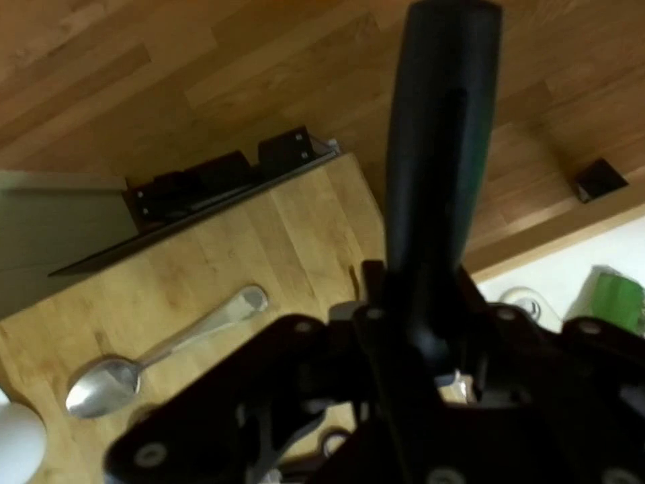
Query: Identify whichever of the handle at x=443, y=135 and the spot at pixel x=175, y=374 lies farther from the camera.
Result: the spot at pixel x=175, y=374
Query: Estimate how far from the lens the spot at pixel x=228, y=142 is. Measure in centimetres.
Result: 135.8 cm
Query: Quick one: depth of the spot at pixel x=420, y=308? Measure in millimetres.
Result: 141 mm
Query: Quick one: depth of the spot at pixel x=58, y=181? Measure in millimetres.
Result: 1173 mm
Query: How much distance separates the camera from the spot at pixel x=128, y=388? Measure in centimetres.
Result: 39.8 cm
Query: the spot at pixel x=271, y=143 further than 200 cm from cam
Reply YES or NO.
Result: NO
